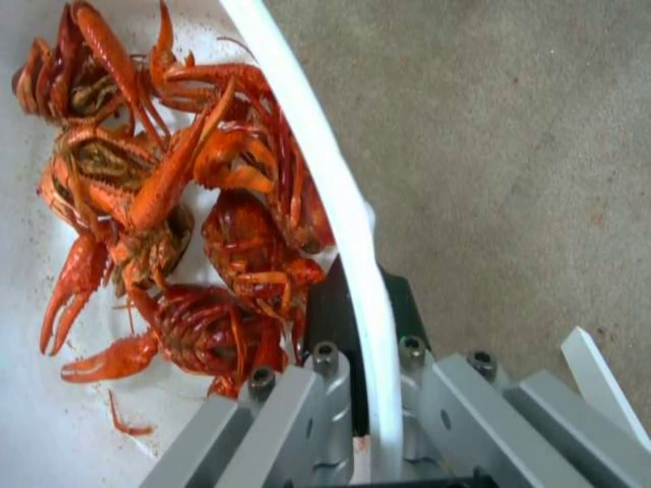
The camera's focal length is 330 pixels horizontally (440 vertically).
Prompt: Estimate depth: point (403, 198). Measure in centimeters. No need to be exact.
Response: ~71cm

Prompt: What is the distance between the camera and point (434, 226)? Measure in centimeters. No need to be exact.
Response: ~70cm

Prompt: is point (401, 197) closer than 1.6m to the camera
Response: Yes

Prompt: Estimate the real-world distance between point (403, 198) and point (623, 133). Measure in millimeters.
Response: ~391mm

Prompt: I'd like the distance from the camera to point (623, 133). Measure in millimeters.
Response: ~583mm

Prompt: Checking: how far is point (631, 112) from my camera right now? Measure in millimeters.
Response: ~571mm

